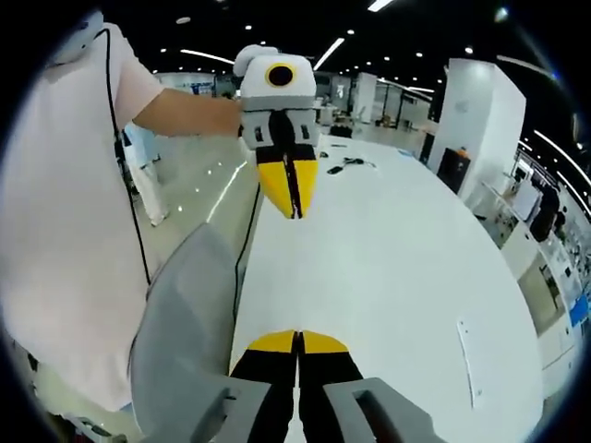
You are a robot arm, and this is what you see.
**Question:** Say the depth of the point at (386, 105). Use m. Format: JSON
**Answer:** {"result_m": 4.768}

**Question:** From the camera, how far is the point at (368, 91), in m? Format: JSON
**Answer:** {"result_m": 4.535}

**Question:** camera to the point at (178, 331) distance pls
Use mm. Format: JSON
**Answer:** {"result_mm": 267}

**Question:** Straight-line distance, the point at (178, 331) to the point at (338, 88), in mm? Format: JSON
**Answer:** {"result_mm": 7018}

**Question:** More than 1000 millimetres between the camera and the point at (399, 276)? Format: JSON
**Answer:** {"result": false}

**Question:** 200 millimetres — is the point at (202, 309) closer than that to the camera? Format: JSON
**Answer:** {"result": false}

